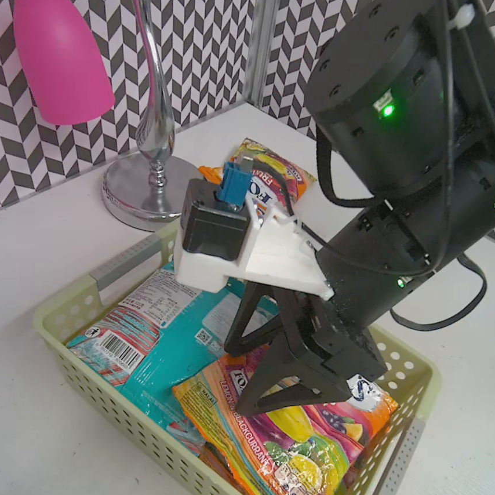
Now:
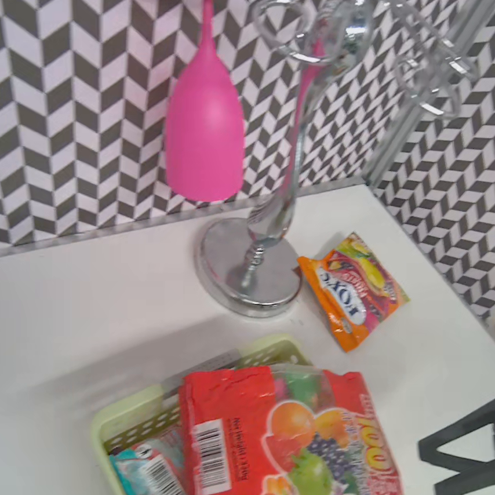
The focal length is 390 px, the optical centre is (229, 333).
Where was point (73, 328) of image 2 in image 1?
[6, 287]
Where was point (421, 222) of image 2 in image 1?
[310, 119]
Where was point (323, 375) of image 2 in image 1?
hidden
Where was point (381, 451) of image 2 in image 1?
hidden
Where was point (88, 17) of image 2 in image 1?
out of view
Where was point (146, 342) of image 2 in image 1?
[81, 278]
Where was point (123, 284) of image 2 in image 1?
[45, 240]
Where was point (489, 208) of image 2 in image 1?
hidden
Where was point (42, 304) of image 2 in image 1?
out of view
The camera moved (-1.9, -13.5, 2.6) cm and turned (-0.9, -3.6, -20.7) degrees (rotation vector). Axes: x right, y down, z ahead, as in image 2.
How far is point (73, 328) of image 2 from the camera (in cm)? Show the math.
In image 1: (6, 287)
Lens distortion: small
With the camera's turn undone = (6, 287) rotated by (0.9, 3.6, 20.7) degrees = (67, 213)
Disparity in y = 213 - 328 = -115 px
Pixels from centre = 213 - 333 = -120 px
Depth = (focal length · move down - pixels from centre · move ahead) / disparity = (390 · (-13.5) - (-120) · 2.6) / (-115) = (-5265 - (-312)) / (-115) = -4953 / (-115) = 43.1 cm
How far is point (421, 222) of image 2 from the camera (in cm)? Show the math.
In image 1: (310, 119)
Lens distortion: small, but non-square pixels can throw off triangulation
Estimated depth ≈ 77.5 cm
